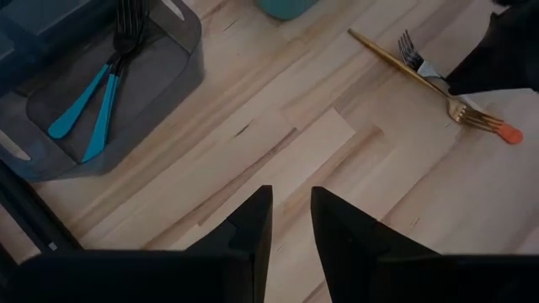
Left or right: which way does the gold fork @ (465, 114) travel to reach the grey bin @ (163, 75) in this shot? Answer: Left.
If the gripper has to get closer to the grey bin @ (163, 75), which way should it move vertically in the image, down or up? Answer: Up.
